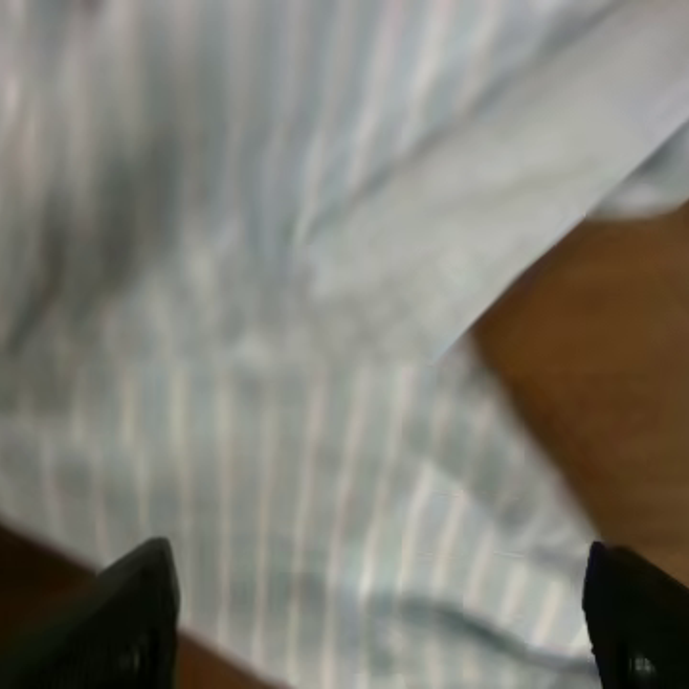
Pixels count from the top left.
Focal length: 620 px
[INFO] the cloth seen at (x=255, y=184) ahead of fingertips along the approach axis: 0.08m.
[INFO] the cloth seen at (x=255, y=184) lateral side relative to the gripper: Left.
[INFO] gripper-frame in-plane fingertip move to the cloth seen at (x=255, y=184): Left 0.03m, up 0.04m.
